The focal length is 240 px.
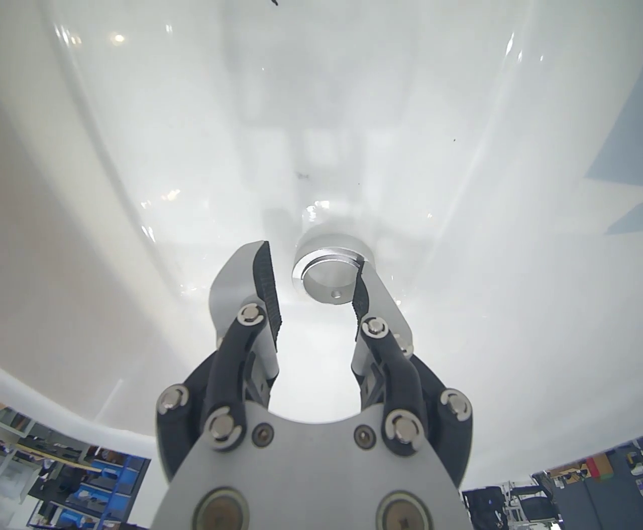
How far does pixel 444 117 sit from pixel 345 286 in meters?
0.10

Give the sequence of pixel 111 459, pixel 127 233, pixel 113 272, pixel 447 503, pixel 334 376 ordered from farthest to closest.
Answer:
pixel 111 459 → pixel 334 376 → pixel 113 272 → pixel 127 233 → pixel 447 503

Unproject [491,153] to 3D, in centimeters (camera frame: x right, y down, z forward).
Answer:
(7.6, -4.9, 9.9)

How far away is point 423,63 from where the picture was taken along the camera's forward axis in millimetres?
81

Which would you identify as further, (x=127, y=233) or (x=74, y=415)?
(x=127, y=233)

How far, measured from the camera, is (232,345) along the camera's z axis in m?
0.08

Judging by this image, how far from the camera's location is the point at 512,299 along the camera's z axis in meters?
0.15

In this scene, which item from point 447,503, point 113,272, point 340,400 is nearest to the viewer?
point 447,503

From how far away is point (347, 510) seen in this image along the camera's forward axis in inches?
1.84

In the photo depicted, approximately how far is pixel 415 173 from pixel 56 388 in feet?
0.64

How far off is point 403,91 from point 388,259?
8.3cm

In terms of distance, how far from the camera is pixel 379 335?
8.6 centimetres

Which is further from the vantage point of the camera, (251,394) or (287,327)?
(287,327)

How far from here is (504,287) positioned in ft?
0.48

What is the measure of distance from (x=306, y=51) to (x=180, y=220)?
10.2cm

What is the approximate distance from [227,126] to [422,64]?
0.08 meters

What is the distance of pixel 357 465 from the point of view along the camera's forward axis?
2.10 inches

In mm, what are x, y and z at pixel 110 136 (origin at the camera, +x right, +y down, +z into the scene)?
(-95, -62, 106)

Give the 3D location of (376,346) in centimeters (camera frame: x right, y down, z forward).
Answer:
(2.1, 2.7, 8.2)

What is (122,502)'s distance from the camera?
11.027ft

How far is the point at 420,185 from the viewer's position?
0.11 metres

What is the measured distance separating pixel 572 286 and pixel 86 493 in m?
5.91

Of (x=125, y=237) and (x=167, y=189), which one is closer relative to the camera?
(x=167, y=189)
